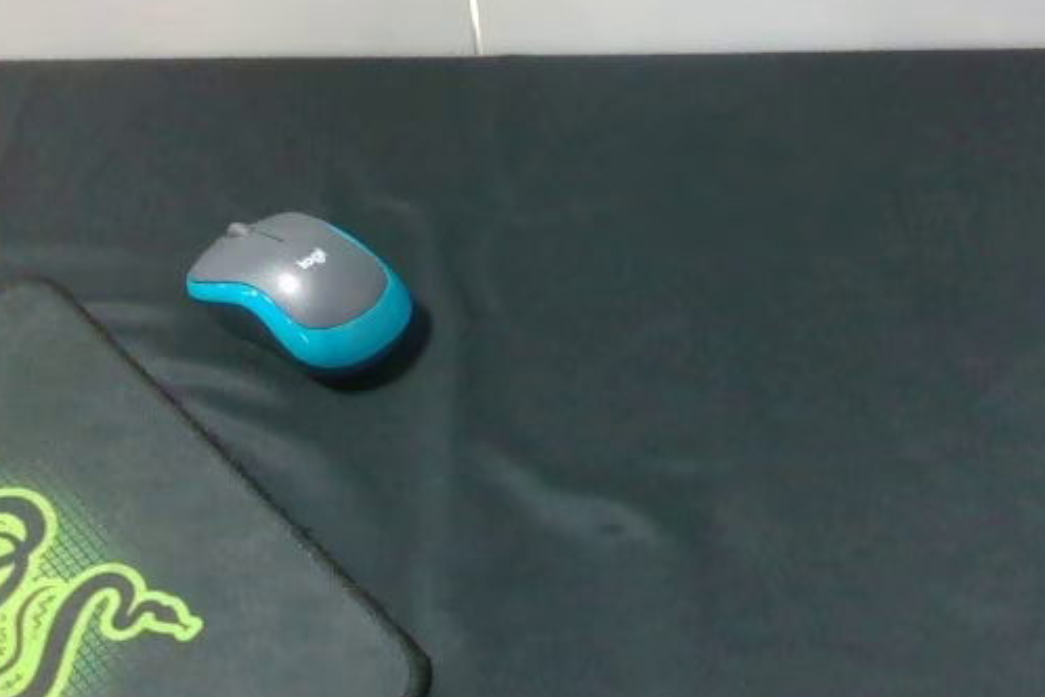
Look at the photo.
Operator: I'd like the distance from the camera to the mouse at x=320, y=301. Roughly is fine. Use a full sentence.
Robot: The estimated depth of the mouse at x=320, y=301 from the camera is 18 inches.
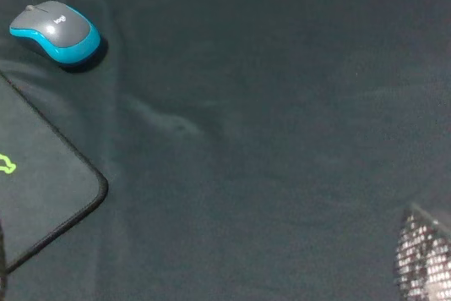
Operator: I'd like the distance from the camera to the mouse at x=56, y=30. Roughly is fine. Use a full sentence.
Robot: The estimated depth of the mouse at x=56, y=30 from the camera is 18 inches.
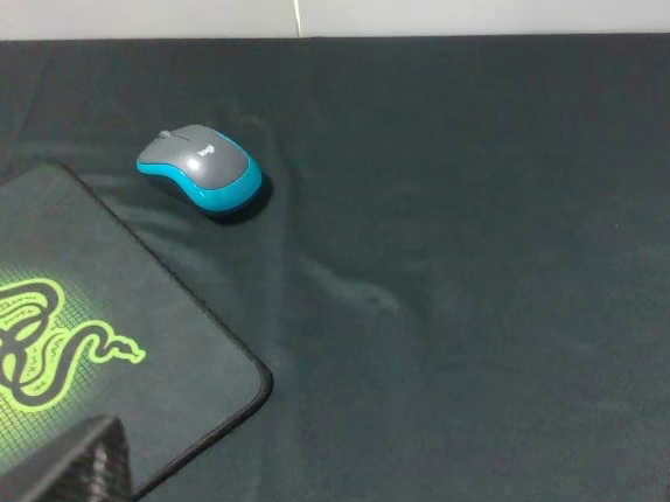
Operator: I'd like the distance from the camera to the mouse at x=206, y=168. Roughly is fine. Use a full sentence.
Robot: The estimated depth of the mouse at x=206, y=168 from the camera is 18 inches.
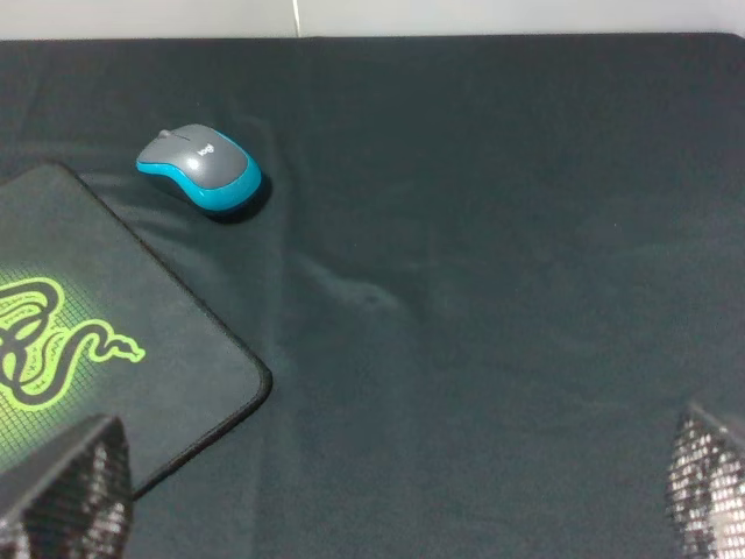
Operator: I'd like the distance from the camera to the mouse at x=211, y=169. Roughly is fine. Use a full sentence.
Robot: The estimated depth of the mouse at x=211, y=169 from the camera is 18 inches.
